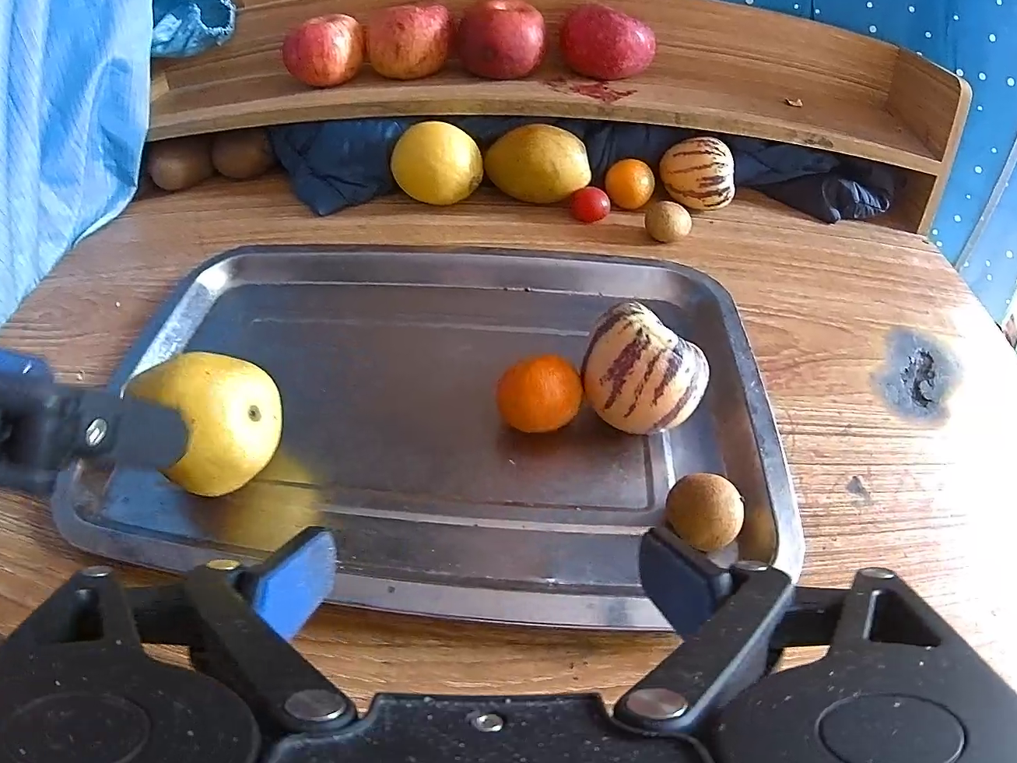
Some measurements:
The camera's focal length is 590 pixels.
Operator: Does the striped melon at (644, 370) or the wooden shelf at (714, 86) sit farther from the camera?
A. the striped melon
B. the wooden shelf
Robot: B
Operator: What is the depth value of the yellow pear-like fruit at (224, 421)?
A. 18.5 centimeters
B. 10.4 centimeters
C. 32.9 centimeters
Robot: A
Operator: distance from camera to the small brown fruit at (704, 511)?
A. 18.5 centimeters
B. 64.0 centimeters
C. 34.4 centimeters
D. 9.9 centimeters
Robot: A
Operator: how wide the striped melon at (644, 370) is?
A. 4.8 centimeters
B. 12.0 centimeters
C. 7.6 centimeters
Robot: A
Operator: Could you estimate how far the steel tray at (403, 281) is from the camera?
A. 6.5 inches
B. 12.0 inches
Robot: B
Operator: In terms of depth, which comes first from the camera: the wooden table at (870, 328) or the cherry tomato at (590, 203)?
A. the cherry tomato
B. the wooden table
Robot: B
